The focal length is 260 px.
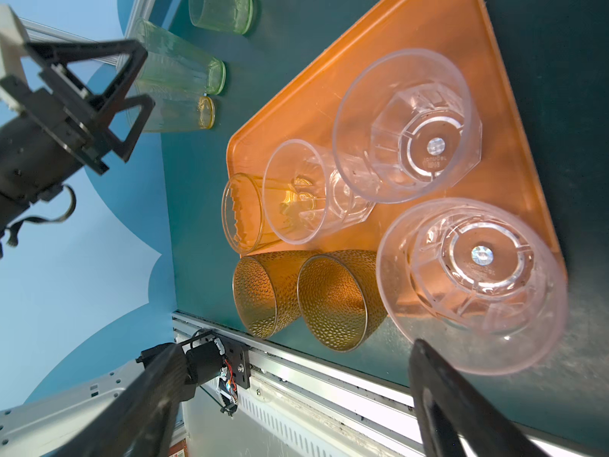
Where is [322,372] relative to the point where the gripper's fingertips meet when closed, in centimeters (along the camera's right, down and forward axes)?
(2.8, 12.6, 24.5)

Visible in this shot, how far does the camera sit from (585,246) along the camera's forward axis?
0.564 feet

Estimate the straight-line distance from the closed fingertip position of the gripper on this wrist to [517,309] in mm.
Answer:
157

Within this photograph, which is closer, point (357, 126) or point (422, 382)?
point (422, 382)

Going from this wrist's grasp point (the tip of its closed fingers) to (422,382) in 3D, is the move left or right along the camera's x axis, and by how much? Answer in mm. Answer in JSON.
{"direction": "right", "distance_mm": 46}

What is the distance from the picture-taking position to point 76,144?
20.9 cm

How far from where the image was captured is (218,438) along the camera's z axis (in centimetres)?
58.3

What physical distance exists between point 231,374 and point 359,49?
52.1cm

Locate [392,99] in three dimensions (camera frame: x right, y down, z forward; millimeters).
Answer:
(65, -90, 188)

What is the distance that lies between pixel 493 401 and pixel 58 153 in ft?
1.332

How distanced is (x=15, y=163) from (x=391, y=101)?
0.304 meters

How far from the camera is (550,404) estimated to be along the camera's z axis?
0.633 ft

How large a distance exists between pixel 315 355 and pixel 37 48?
1.316 feet

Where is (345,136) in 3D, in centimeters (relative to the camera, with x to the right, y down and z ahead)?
(3.0, -6.4, 18.7)

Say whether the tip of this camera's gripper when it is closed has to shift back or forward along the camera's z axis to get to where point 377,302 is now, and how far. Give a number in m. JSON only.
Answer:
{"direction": "forward", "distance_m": 0.103}

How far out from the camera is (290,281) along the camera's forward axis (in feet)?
0.810

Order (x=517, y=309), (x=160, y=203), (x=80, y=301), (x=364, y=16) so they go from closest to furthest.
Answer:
(x=517, y=309)
(x=364, y=16)
(x=80, y=301)
(x=160, y=203)

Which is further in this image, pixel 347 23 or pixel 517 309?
pixel 347 23

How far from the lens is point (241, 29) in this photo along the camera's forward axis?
1.251 ft

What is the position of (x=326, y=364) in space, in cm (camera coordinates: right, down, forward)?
(2.6, 15.8, 33.7)

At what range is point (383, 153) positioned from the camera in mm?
221

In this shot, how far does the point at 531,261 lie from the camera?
7.23 inches

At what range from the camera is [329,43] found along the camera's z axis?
29.0cm

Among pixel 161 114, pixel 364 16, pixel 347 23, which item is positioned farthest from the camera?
pixel 161 114

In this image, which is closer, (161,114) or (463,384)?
(463,384)

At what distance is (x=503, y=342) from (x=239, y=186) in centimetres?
25.4

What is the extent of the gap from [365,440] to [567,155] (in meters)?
0.307
